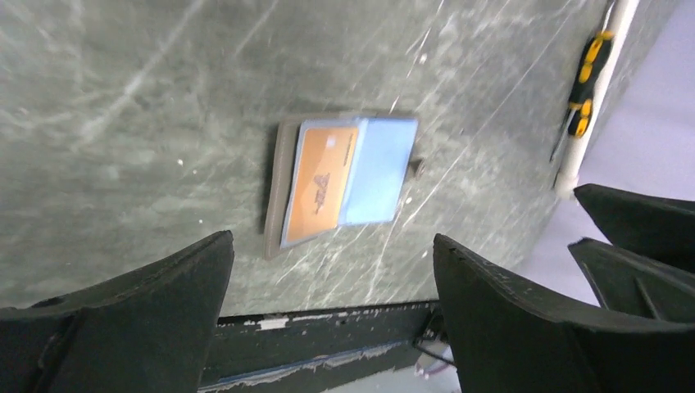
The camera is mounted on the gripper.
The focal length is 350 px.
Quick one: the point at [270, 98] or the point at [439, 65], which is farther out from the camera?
The point at [439, 65].
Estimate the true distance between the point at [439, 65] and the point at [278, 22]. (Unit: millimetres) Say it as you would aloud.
One hundred sixty-two millimetres.
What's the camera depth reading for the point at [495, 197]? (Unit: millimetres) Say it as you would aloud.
Five hundred eleven millimetres.
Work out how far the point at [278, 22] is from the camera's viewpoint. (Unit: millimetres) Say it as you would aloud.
Two hundred eight millimetres.
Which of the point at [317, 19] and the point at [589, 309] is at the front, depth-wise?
The point at [589, 309].
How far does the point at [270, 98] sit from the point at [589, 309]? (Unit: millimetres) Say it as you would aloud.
Two hundred two millimetres.
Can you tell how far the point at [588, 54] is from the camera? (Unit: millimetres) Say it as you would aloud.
Four hundred seventy-six millimetres.
